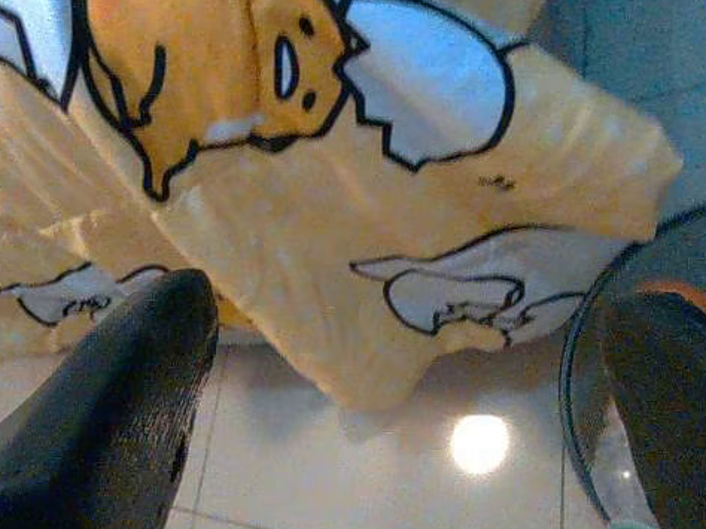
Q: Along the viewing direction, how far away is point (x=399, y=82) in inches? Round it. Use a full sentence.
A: From the lens, point (x=399, y=82) is about 12in away.
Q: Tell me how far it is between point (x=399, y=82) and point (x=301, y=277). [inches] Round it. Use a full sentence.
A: The vector from point (x=399, y=82) to point (x=301, y=277) has a length of 7in.
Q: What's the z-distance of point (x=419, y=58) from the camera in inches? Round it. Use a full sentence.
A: Measured from the camera, point (x=419, y=58) is 11in away.
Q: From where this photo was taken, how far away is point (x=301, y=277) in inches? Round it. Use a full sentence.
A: Seen from the camera, point (x=301, y=277) lies at a depth of 17in.
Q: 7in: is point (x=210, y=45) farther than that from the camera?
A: Yes
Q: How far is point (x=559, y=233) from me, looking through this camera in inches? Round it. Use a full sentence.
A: Point (x=559, y=233) sits 16in from the camera.
